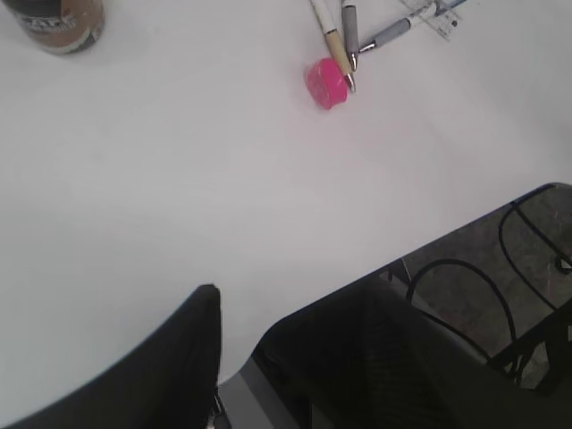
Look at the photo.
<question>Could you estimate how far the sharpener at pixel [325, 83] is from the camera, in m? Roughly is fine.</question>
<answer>I'd say 0.35 meters.</answer>
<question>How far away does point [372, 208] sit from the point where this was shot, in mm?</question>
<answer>It's about 395 millimeters away.</answer>
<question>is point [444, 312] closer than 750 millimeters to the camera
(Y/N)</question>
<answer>N</answer>
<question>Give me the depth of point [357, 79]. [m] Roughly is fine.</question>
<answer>Close to 0.39 meters.</answer>
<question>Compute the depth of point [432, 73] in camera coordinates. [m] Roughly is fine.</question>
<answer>Close to 0.41 meters.</answer>
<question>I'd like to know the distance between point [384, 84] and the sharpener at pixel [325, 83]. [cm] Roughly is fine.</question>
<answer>Around 8 centimeters.</answer>
